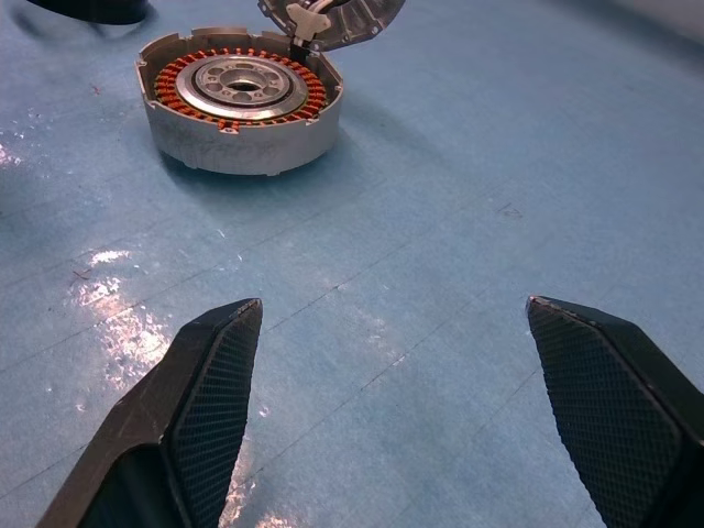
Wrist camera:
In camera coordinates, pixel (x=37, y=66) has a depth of 243 millimeters.
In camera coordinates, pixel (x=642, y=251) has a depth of 221 millimeters.
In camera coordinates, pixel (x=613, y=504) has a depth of 72 millimeters.
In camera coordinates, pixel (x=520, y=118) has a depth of 289 millimeters.
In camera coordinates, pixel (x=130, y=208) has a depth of 187 millimeters.
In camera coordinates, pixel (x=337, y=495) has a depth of 127 millimeters.
